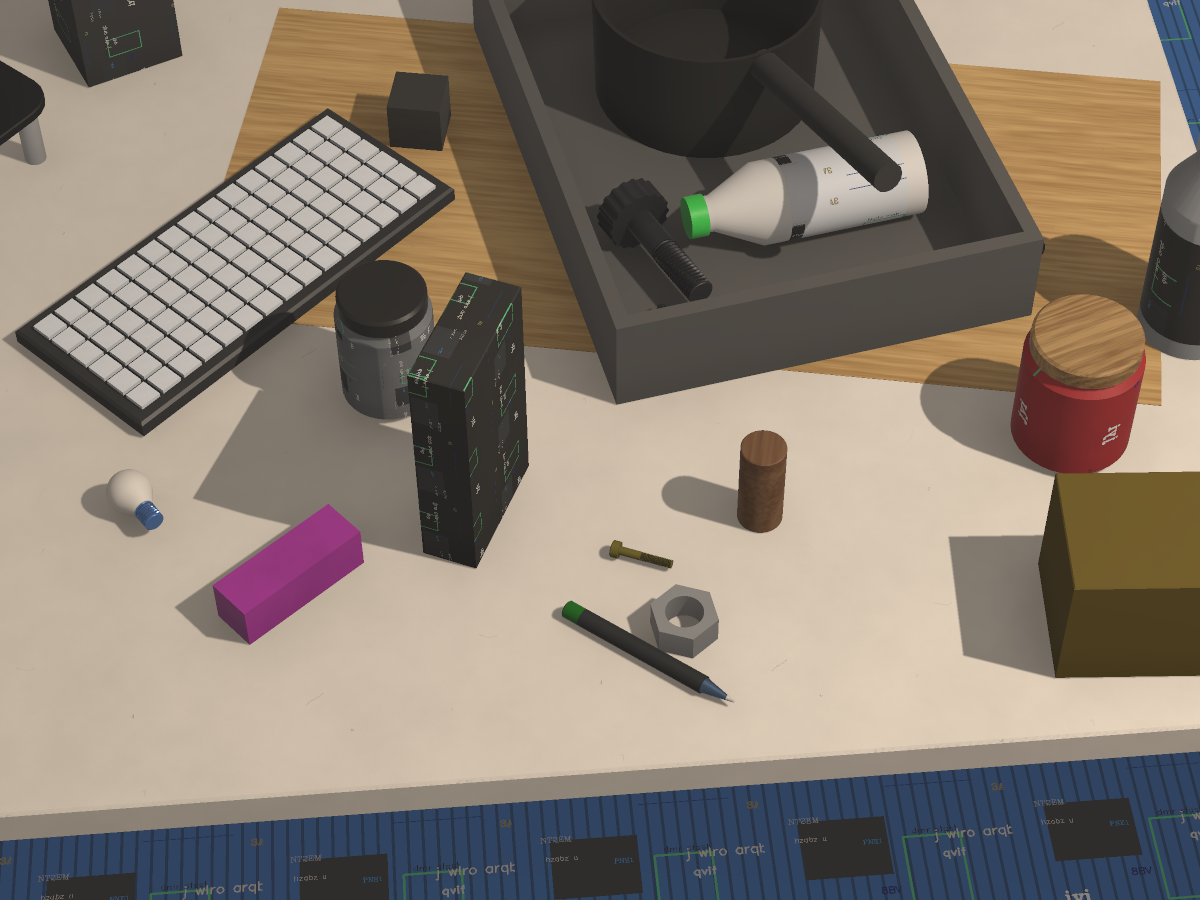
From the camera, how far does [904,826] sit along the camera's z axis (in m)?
2.335

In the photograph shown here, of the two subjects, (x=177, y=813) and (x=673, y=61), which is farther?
(x=673, y=61)

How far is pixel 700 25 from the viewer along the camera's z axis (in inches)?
80.69

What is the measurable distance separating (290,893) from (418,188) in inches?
27.30

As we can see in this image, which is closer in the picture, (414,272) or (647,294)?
(414,272)

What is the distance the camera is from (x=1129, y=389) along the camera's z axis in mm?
1710

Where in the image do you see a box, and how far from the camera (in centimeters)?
(469,418), 161.5 centimeters

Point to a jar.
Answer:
(1078, 384)

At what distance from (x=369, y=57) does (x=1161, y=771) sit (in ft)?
3.118

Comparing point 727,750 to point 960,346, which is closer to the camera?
point 727,750

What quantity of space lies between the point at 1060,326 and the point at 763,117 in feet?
1.079

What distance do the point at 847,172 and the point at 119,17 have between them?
1.826 ft

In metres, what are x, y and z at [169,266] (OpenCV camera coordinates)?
(-0.301, -0.128, 1.874)

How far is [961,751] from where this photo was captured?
163.8cm

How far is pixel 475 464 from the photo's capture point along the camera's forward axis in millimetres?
1654

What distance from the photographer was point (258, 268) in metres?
1.872

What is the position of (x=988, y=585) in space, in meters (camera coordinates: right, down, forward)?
(0.248, 0.087, 1.710)

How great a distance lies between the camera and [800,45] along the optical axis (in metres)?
1.916

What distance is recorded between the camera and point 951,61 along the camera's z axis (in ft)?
6.667
